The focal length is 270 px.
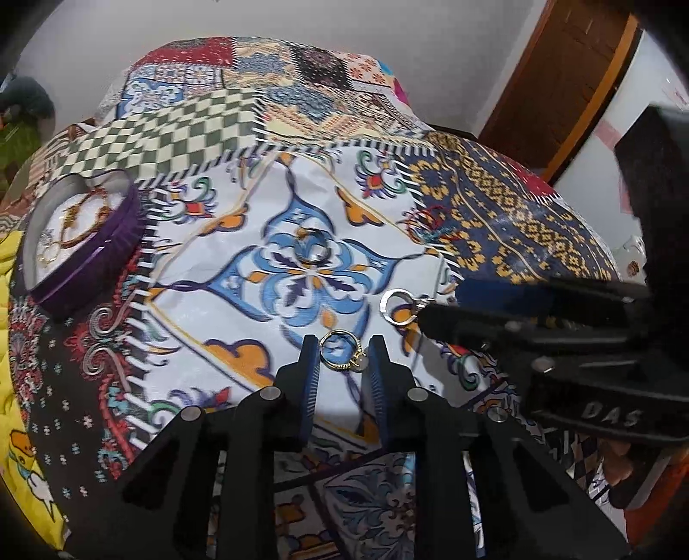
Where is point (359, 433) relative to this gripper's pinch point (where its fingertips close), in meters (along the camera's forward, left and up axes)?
(-0.028, -0.006, -0.034)

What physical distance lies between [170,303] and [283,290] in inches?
2.41

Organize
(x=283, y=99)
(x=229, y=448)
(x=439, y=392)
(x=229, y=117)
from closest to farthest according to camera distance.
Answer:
(x=229, y=448) → (x=439, y=392) → (x=229, y=117) → (x=283, y=99)

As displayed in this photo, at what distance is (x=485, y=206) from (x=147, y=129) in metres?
0.332

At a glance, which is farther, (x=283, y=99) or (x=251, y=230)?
(x=283, y=99)

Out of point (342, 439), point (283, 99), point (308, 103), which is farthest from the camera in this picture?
point (308, 103)

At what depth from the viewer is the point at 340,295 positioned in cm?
14.3

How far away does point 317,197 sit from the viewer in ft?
0.563

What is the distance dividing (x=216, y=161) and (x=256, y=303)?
117mm

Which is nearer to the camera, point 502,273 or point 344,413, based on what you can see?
point 344,413

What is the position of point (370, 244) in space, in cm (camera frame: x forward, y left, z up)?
(17.9, -1.7, 2.2)

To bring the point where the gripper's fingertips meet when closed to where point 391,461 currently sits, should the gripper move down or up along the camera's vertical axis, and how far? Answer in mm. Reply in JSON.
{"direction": "down", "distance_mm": 47}

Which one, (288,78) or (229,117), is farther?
(288,78)

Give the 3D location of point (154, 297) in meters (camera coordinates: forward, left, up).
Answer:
(0.110, 0.099, -0.010)

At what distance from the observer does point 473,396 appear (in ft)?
0.410

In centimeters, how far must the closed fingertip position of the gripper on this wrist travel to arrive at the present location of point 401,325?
3.4

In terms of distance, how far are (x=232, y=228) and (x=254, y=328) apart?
6.6 cm

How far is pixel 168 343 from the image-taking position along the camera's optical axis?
0.101 metres

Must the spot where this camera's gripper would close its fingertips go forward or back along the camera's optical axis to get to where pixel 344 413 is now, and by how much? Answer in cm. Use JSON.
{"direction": "back", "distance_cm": 2.4}

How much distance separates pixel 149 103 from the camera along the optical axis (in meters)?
0.271

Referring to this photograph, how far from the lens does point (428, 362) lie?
131 mm

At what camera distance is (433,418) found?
0.066m

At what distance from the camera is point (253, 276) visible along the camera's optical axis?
0.445 ft

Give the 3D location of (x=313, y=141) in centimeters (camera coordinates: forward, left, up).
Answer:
(19.5, 2.6, 11.1)

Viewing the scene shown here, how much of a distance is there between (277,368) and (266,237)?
0.078 meters

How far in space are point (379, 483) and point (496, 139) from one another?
7.402 feet

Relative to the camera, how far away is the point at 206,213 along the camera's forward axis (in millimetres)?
156
